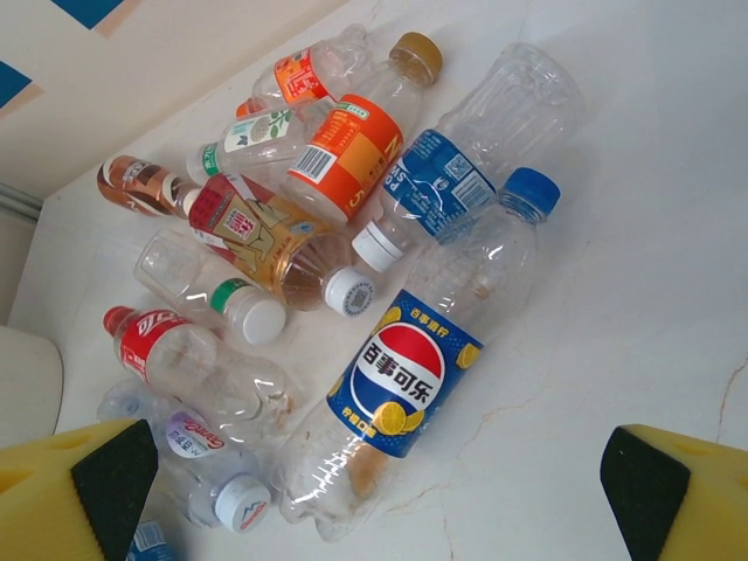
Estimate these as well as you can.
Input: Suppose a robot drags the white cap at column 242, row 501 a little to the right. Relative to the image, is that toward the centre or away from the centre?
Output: toward the centre
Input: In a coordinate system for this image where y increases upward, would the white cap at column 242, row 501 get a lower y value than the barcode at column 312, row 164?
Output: yes
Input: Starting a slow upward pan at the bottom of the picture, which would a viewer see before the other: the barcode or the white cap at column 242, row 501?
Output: the white cap
